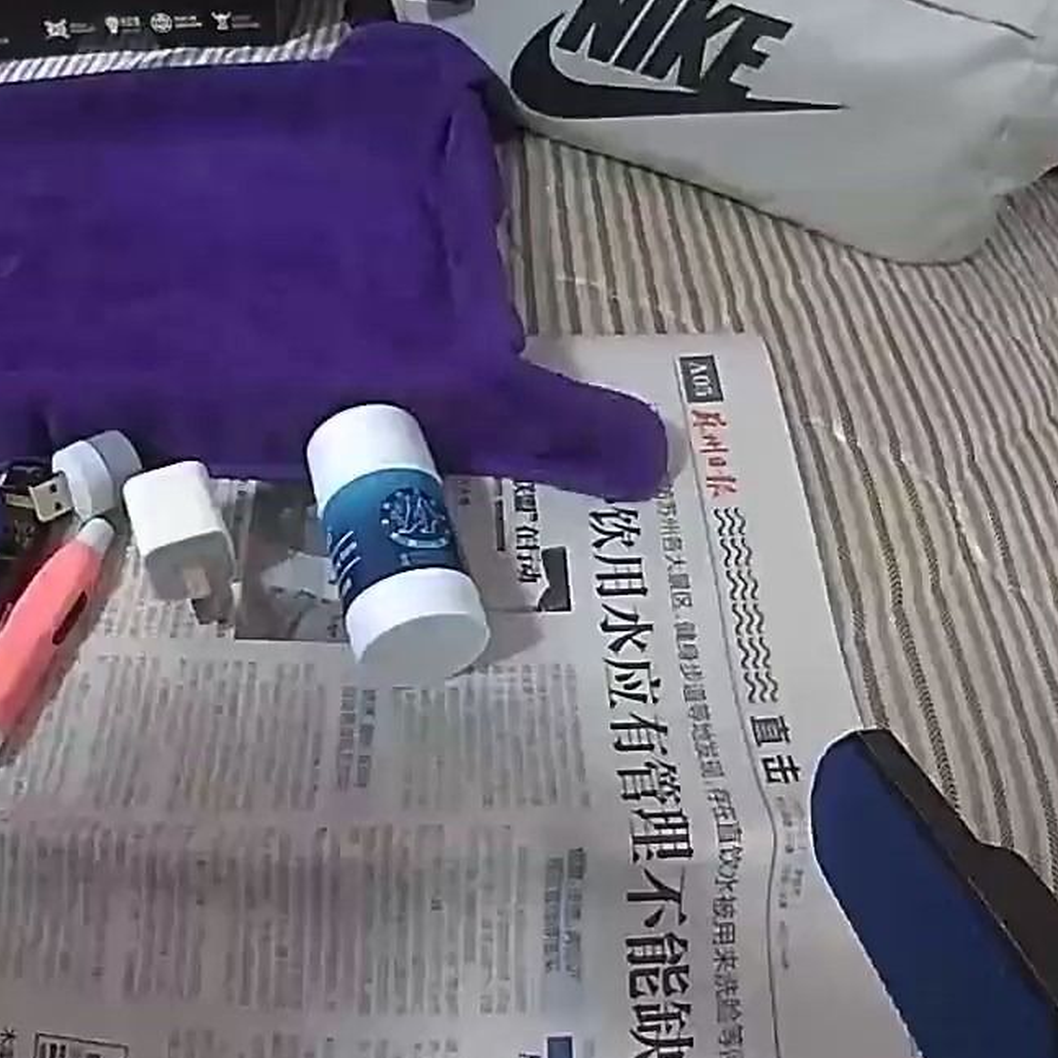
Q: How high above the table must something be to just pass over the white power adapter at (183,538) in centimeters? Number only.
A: 2.5
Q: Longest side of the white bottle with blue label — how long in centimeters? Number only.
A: 8.1
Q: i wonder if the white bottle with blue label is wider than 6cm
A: nope
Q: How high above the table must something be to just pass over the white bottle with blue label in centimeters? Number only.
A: 3.4
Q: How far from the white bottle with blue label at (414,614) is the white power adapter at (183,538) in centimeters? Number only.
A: 7.0
